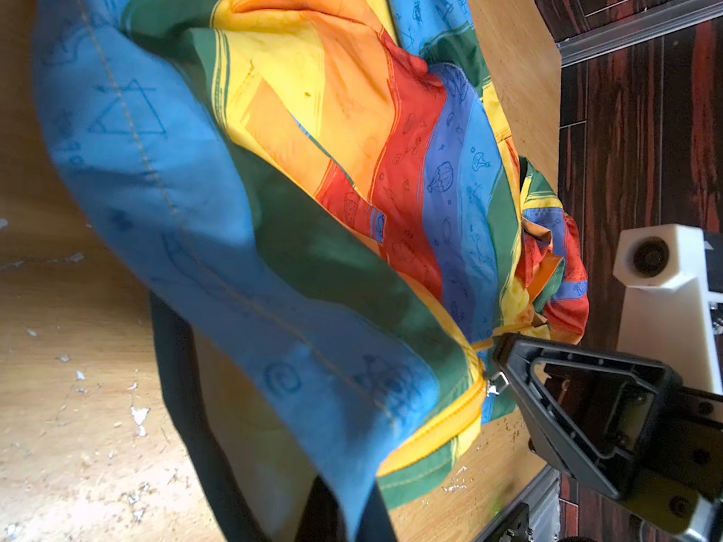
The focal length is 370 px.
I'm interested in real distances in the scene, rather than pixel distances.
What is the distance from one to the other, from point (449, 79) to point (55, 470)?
0.32 m

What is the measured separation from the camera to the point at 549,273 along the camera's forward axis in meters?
0.47

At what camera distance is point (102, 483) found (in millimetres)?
150

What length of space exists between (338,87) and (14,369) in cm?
19.2

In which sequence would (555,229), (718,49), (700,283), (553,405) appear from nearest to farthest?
(553,405) → (700,283) → (555,229) → (718,49)

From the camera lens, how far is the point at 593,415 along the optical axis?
0.638 feet

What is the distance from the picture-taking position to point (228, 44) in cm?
16.0

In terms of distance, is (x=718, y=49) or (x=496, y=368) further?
(x=718, y=49)

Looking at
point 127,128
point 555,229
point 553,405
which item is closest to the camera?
point 127,128

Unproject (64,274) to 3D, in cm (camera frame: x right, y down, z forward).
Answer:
(-11.8, 0.2, 14.2)

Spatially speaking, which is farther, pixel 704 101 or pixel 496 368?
pixel 704 101

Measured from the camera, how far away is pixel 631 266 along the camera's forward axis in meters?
0.22

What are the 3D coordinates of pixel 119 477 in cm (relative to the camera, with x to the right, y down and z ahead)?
(-10.6, 8.5, 15.5)

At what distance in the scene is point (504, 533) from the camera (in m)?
0.47

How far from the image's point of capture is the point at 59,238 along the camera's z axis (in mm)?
140

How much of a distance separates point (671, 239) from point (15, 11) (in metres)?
0.31

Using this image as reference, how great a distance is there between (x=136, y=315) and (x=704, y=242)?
0.28m

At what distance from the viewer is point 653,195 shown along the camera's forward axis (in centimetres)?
66.8

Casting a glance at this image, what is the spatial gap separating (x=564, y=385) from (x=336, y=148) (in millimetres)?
180

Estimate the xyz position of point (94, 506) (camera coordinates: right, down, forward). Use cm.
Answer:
(-11.2, 9.3, 14.7)

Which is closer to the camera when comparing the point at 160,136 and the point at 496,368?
the point at 160,136

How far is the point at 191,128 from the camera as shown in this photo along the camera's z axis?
0.378 ft
